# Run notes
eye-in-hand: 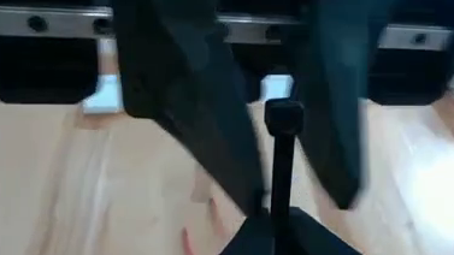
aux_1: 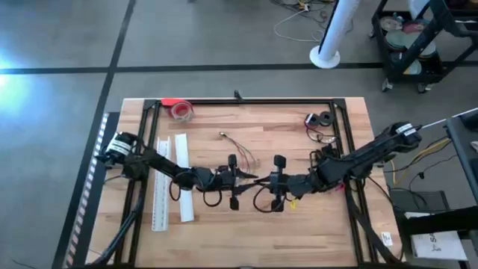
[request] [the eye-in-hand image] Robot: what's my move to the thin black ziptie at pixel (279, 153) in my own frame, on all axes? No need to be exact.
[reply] left: 0.00 meters, up: 0.02 meters, back: 0.00 meters
